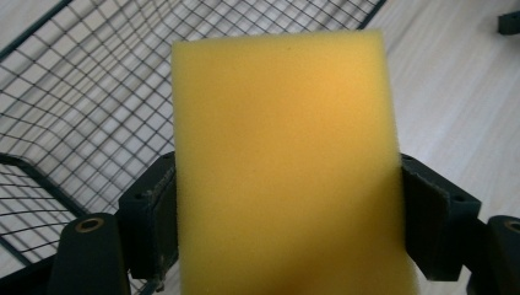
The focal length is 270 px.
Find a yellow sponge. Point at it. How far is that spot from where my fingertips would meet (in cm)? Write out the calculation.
Where the fingertips would meet: pixel (282, 165), depth ≈ 11.4 cm
Yellow sponge: pixel (282, 166), depth ≈ 7.1 cm
Forward = object depth − fingertip depth = 7.1 − 11.4 = -4.3 cm
Right of the fingertips ≈ -0.4 cm
Down from the fingertips ≈ -0.2 cm
Total distance = √(forward² + right² + down²) = √((-4.3)² + (-0.4)² + (-0.2)²) = 4.3 cm
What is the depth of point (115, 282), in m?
0.046
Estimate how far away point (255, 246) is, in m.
0.070
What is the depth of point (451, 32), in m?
0.255
